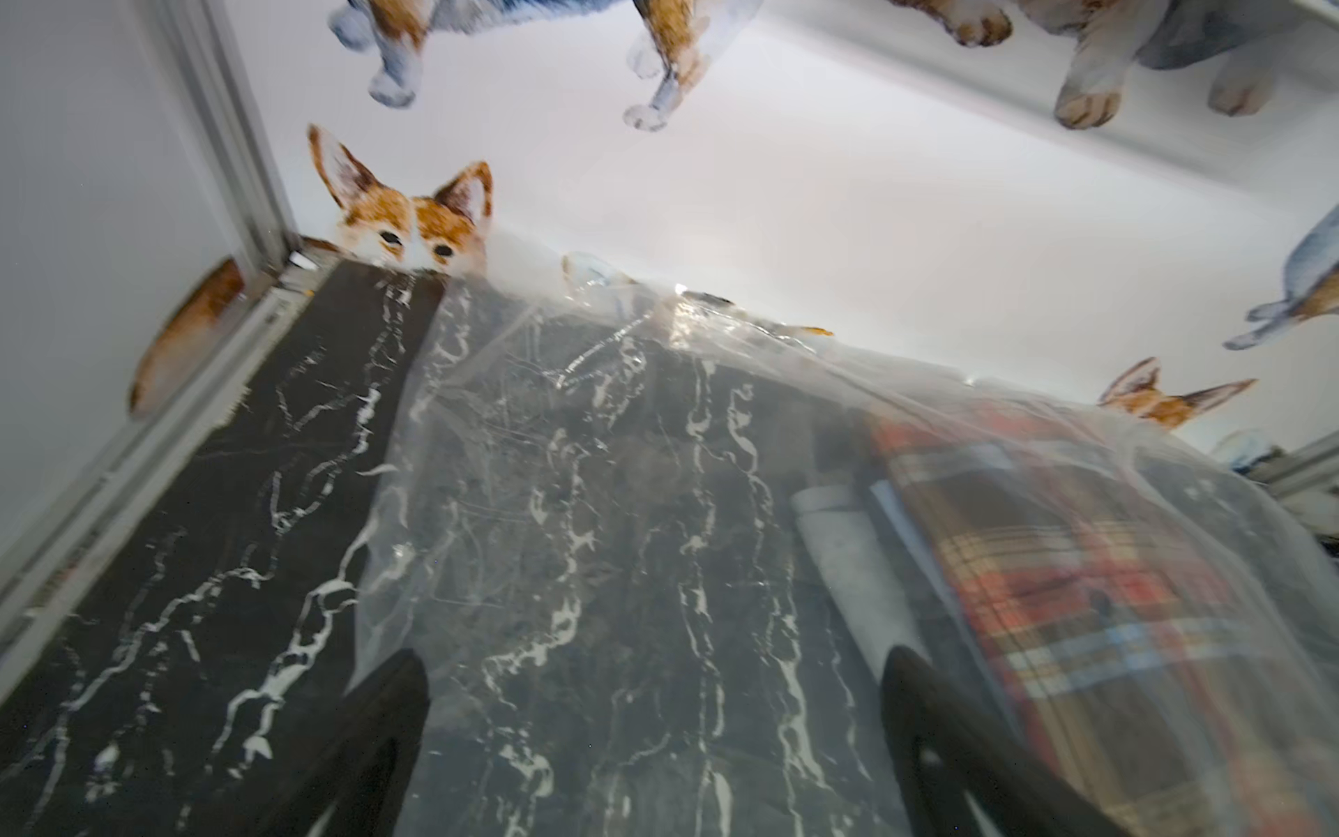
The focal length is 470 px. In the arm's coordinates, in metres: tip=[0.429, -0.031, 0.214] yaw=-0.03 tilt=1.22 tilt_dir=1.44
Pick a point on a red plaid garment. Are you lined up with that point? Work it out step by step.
Red plaid garment: at (1123, 579)
Going straight down, the gripper lands at: (556, 785)
Offset right in the picture ≈ 0.322 m
Offset up in the picture ≈ 0.092 m
Picture right, in the arm's axes = (cos(yaw), sin(yaw)) = (cos(-0.03), sin(-0.03)) = (1.000, -0.030)
Picture up, in the arm's axes = (-sin(yaw), cos(yaw)) = (0.030, 1.000)
Move = offset right * picture right + offset up * picture up = 0.322 * (1.000, -0.030) + 0.092 * (0.030, 1.000) = (0.325, 0.082) m
New position = tip + move = (0.429, -0.031) + (0.325, 0.082) = (0.754, 0.051) m
Distance to move = sqrt(0.325^2 + 0.082^2) = 0.335 m
Lined up (within 0.02 m)? 0.335 >= 0.02, so no
